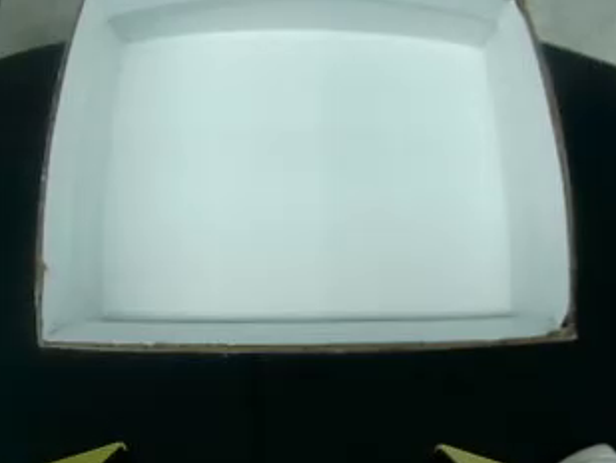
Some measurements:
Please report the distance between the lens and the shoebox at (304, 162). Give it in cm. 36 cm
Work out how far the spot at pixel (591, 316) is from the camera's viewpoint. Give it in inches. 14 in
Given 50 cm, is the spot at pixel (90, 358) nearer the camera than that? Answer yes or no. Yes
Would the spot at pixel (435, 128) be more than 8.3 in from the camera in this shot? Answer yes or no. Yes
